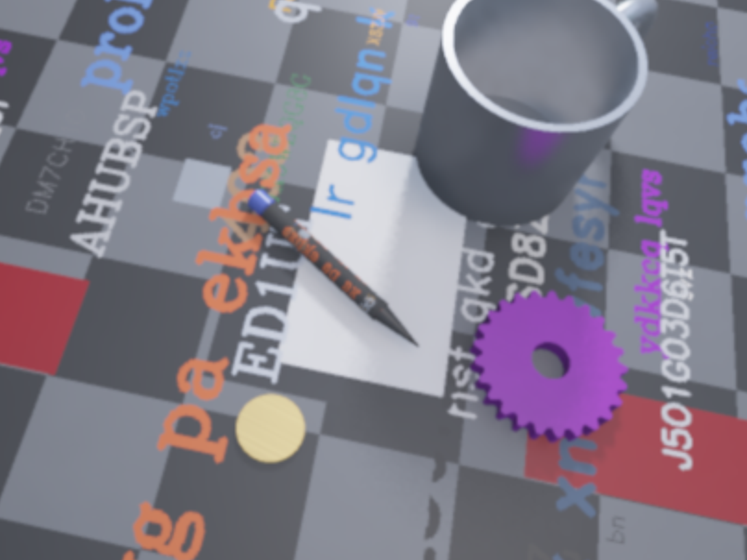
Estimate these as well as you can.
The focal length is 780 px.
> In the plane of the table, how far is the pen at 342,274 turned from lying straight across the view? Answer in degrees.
43 degrees
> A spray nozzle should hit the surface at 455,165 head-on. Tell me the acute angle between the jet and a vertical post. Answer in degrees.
88 degrees
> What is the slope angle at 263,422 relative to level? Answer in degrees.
0 degrees
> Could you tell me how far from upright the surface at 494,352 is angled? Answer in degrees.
90 degrees
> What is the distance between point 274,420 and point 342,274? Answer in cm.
6.5 cm
